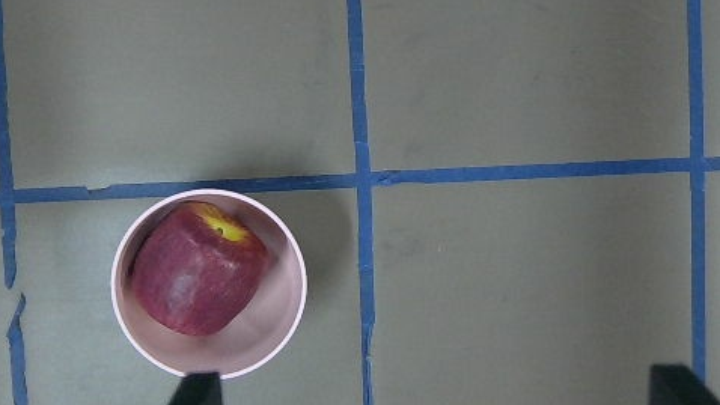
Operator: The apple lands on which side, left or right, if the image is flipped side-to-side?
Robot: Right.
Operator: If someone blew on the apple from the side facing away from the middle of the photo, which way would it drift in the image, left or right?
Robot: Right.
